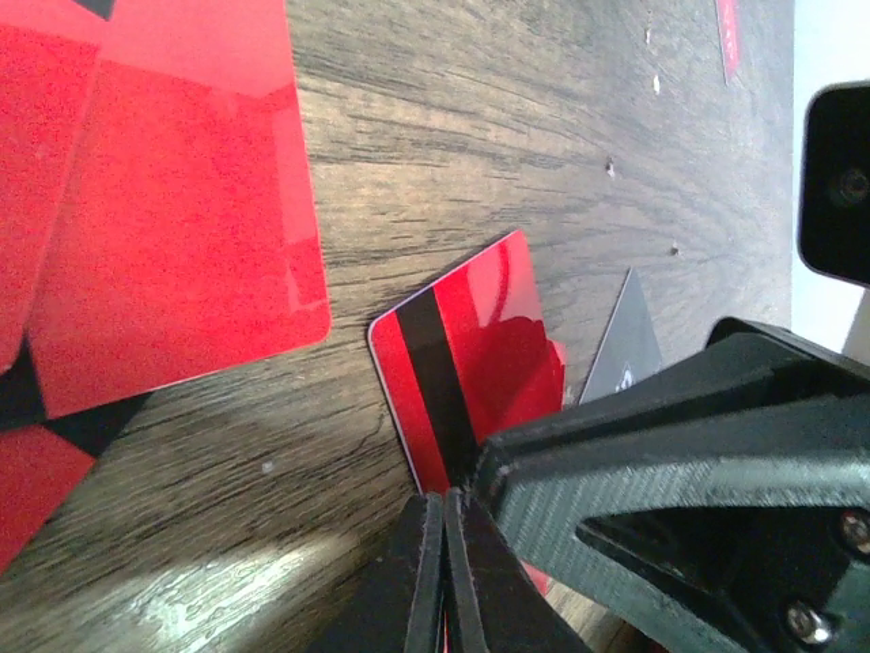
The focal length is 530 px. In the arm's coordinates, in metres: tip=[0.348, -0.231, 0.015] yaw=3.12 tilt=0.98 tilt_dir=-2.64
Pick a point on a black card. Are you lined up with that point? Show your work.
Black card: at (630, 354)
Spot straight below the gripper: (418, 518)
Error right in the picture ≈ 0.112 m
Error up in the picture ≈ 0.025 m
Picture right, in the arm's axes = (cos(yaw), sin(yaw)) = (cos(3.12), sin(3.12)) = (-1.000, 0.022)
Picture up, in the arm's axes = (-sin(yaw), cos(yaw)) = (-0.022, -1.000)
Move = error right × picture right + error up × picture up = 0.112 × (-1.000, 0.022) + 0.025 × (-0.022, -1.000) = (-0.113, -0.023) m
Target = tip + move = (0.348, -0.231) + (-0.113, -0.023) = (0.235, -0.254) m
Distance to move = √((-0.113)² + (-0.023)²) = 0.115 m
Lined up (within 0.02 m)? 0.115 ≥ 0.02, so no
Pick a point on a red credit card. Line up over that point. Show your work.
Red credit card: at (182, 271)
Spot straight below the gripper: (418, 518)
Error right in the picture ≈ -0.045 m
Error up in the picture ≈ 0.043 m
Picture right, in the arm's axes = (cos(yaw), sin(yaw)) = (cos(3.12), sin(3.12)) = (-1.000, 0.022)
Picture up, in the arm's axes = (-sin(yaw), cos(yaw)) = (-0.022, -1.000)
Move = error right × picture right + error up × picture up = -0.045 × (-1.000, 0.022) + 0.043 × (-0.022, -1.000) = (0.044, -0.044) m
Target = tip + move = (0.348, -0.231) + (0.044, -0.044) = (0.392, -0.275) m
Distance to move = √(0.044² + (-0.044)²) = 0.062 m
Lined up before moving (within 0.02 m)? 0.062 ≥ 0.02, so no
